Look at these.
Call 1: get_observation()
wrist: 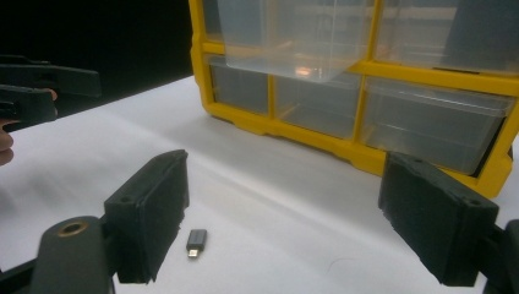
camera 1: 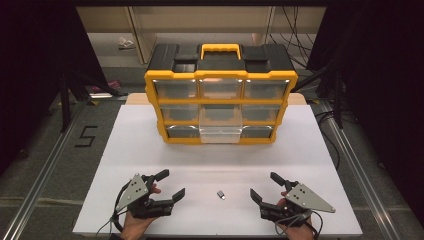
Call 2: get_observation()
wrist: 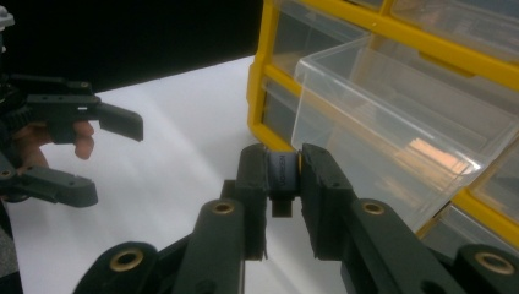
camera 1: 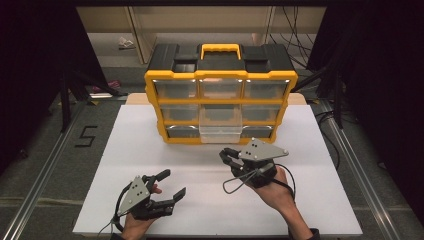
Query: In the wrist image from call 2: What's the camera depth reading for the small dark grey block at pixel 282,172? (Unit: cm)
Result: Its depth is about 9.0 centimetres.
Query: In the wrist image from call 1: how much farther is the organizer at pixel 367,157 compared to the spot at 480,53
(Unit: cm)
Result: 8.7 centimetres behind.
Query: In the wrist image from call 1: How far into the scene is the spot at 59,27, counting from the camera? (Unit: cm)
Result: I'd estimate 48.1 centimetres.
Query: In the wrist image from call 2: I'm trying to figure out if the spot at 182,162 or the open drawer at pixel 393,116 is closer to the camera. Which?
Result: Closer: the open drawer at pixel 393,116
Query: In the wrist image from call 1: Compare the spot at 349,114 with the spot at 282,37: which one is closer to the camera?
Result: The spot at 282,37 is closer to the camera.
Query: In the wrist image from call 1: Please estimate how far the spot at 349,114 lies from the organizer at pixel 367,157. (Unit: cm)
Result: The distance is about 5.3 centimetres.
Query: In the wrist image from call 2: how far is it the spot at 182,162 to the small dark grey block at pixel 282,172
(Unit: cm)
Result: roughly 29.4 centimetres
